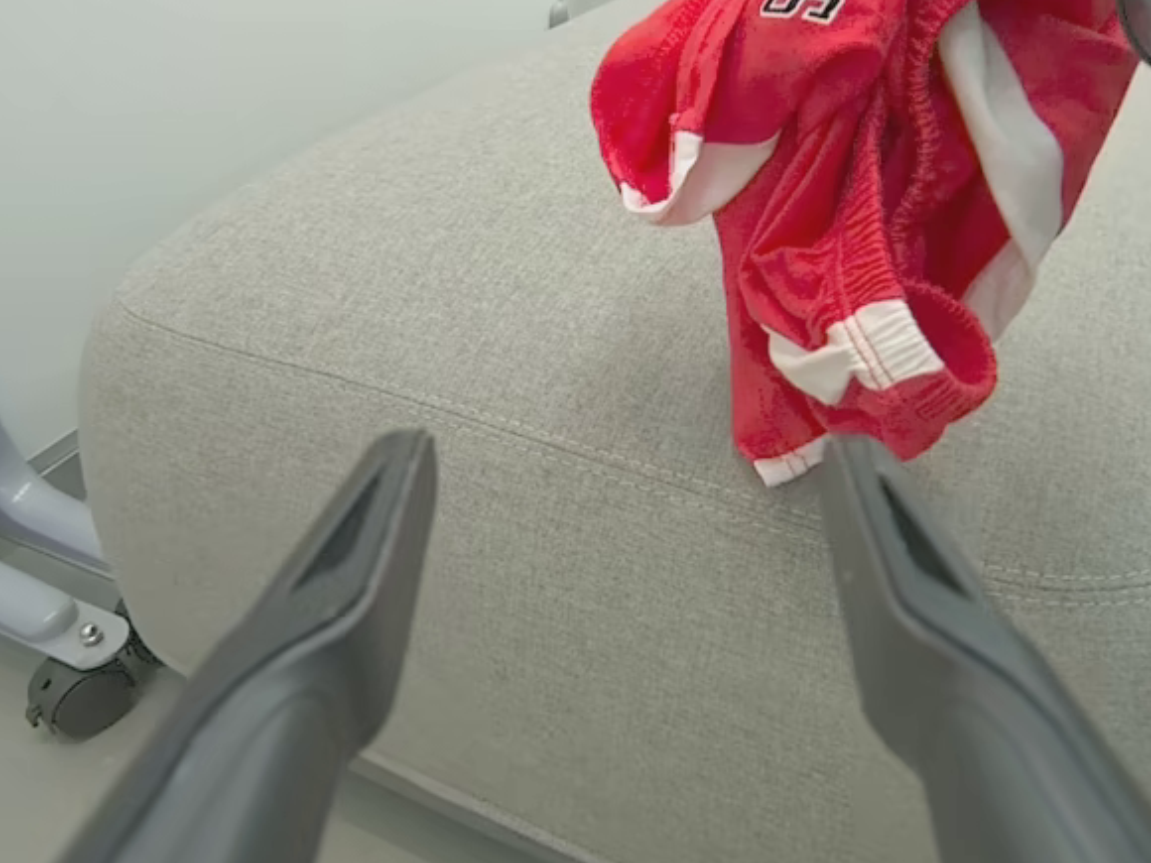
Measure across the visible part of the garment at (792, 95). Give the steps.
True span: about 14.6 cm
Endpoints: (637, 26), (1064, 218)
Span in pixels = sqrt((1064 - 637)^2 + (218 - 26)^2) = 468 px
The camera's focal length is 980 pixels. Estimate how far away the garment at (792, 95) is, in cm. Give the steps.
Distance = focal length * true span / span in pixels = 980 * 14.6 / 468 = 30.6 cm
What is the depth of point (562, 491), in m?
0.381
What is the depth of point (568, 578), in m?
0.381
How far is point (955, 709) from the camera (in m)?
0.079
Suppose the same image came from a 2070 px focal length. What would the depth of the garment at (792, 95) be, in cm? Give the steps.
Distance = focal length * true span / span in pixels = 2070 * 14.6 / 468 = 64.6 cm
